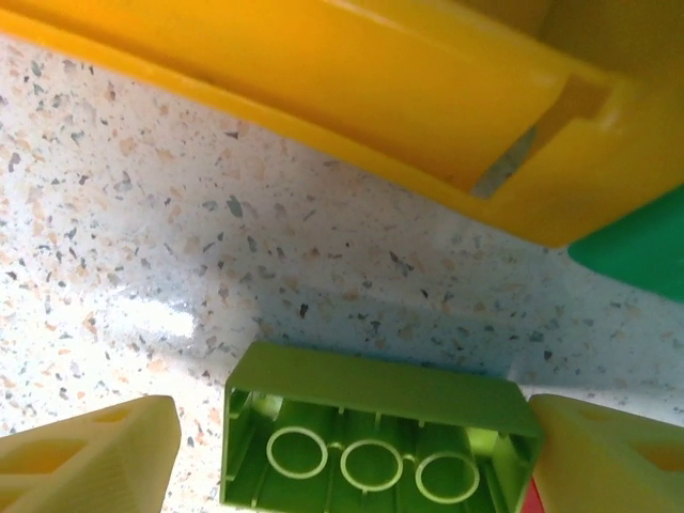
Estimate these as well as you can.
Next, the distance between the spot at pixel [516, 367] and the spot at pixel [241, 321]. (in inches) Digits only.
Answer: 2.7
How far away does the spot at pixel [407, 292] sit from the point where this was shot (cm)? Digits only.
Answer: 9.9
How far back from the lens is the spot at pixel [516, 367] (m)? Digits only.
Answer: 0.102
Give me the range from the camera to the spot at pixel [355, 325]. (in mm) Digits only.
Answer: 103
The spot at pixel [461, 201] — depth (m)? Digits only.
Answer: 0.061
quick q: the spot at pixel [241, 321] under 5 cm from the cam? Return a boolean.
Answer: false
